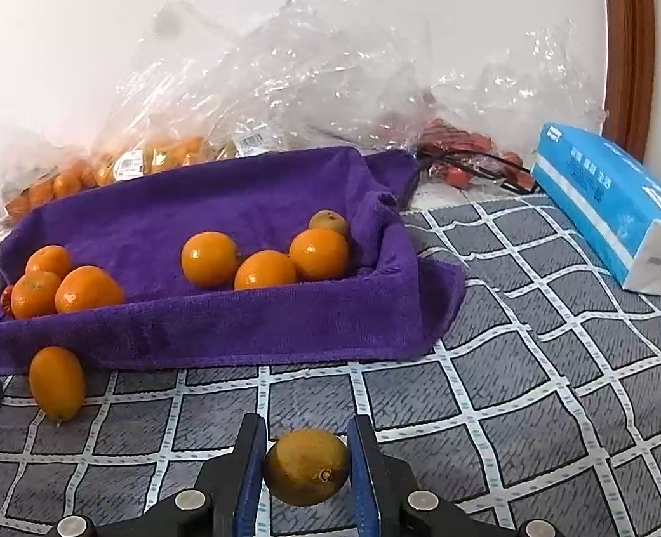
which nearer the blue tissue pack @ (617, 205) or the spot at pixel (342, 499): spot at pixel (342, 499)
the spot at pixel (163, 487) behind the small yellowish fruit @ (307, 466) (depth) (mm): 28
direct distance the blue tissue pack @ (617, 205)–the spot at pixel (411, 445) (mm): 200
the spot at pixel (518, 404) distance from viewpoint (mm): 141
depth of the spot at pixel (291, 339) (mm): 173
